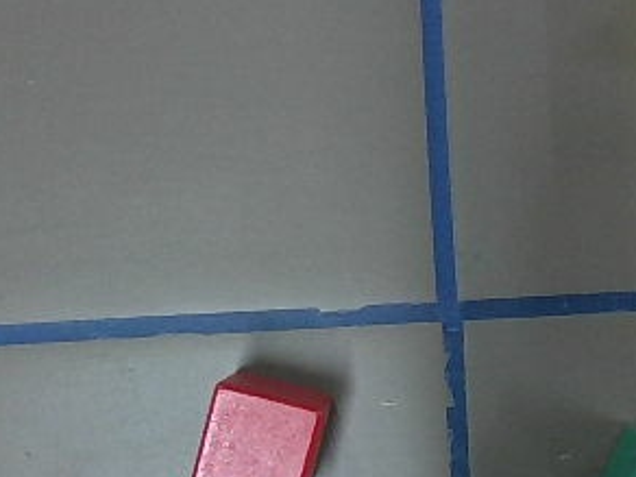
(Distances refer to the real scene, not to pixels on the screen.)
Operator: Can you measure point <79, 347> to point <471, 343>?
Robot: My estimate is 189 mm.
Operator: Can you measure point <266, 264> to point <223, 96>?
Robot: My estimate is 82 mm.
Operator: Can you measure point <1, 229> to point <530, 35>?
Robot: My estimate is 268 mm.
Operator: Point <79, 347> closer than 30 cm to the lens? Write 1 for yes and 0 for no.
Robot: 0
